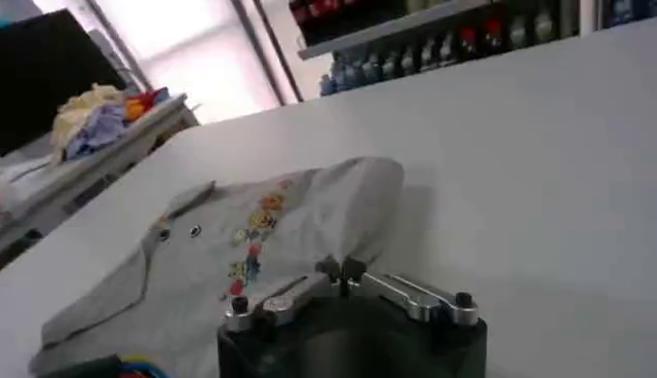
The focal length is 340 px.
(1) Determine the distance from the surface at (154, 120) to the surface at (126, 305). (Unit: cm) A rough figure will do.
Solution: 103
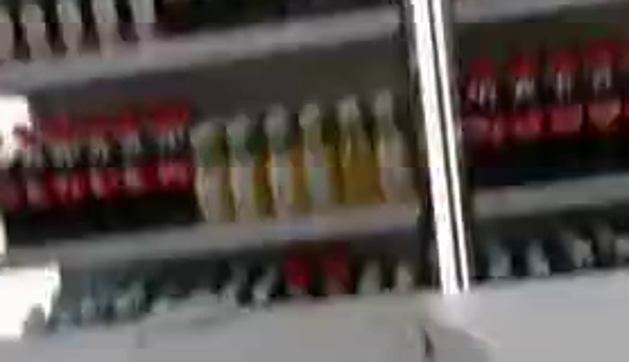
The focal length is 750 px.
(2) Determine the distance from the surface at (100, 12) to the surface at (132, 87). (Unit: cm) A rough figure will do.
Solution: 15
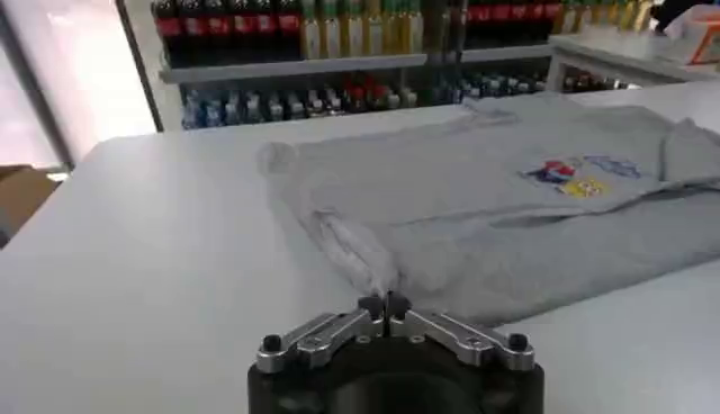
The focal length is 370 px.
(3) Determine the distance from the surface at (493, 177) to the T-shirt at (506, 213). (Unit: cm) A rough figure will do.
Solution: 8
